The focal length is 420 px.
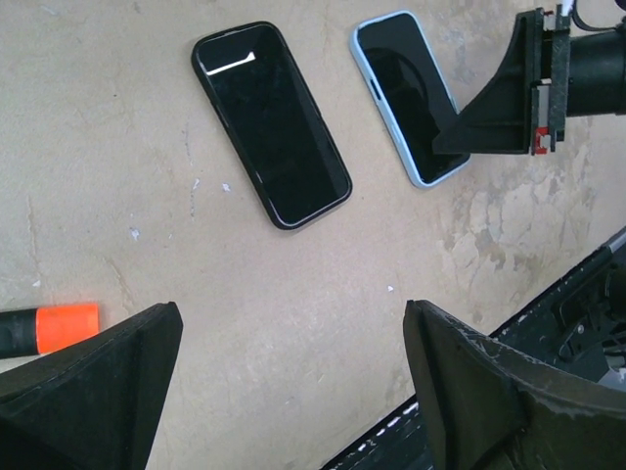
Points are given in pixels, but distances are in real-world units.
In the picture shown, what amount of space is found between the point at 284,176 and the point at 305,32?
12.6cm

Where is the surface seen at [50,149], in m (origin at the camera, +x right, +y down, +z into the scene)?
(-0.165, -0.054, 0.263)

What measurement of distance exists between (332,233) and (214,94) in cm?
13.8

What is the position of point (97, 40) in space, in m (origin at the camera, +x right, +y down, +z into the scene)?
(-0.143, -0.128, 0.278)

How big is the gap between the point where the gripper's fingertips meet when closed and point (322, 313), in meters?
0.19

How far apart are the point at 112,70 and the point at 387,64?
21.9 cm

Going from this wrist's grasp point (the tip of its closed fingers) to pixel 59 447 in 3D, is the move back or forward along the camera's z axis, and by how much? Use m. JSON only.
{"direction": "back", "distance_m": 0.071}

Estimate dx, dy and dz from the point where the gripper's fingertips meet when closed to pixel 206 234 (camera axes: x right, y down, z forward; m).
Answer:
(-0.069, -0.027, 0.154)

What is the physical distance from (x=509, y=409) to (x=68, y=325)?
0.826 ft

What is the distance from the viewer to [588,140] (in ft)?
1.65

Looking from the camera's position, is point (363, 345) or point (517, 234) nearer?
point (363, 345)

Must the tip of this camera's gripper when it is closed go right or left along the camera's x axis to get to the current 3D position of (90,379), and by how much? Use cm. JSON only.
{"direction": "left", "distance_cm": 4.0}

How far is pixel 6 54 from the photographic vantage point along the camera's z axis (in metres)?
0.26

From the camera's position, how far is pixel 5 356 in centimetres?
23.8

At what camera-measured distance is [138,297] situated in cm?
28.0

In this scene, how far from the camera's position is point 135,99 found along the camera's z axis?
286 mm

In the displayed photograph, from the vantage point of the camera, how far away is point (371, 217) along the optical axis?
36.2 cm

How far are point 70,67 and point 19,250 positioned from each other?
0.396 ft

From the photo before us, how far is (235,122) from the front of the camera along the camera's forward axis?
0.30m

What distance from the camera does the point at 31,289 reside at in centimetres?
25.5

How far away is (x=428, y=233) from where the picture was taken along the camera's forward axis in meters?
0.39

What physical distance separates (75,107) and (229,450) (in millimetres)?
257

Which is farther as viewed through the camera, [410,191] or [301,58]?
[410,191]

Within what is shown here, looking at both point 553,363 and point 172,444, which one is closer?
point 172,444

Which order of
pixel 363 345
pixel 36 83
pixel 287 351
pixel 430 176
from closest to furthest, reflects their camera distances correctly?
pixel 36 83, pixel 287 351, pixel 363 345, pixel 430 176

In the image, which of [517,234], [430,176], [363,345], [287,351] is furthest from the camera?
[517,234]

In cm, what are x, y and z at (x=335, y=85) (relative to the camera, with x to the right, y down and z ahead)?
(1.9, -12.5, 35.4)
